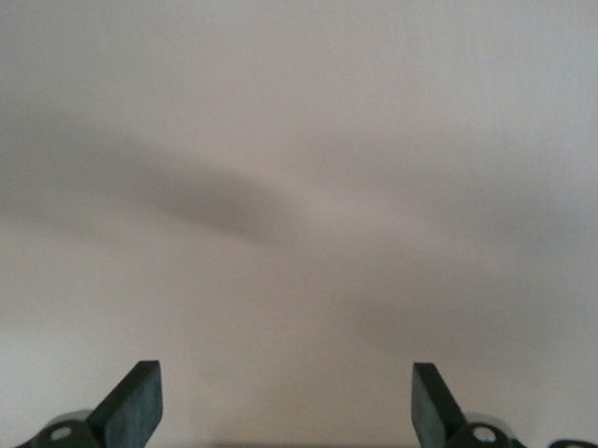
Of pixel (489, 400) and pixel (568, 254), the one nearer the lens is pixel (568, 254).
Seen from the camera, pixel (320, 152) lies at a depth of 24.9 cm.
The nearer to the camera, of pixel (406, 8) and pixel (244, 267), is pixel (406, 8).
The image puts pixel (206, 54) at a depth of 22.9 cm.
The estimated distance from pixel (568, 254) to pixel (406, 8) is 19.0 cm.
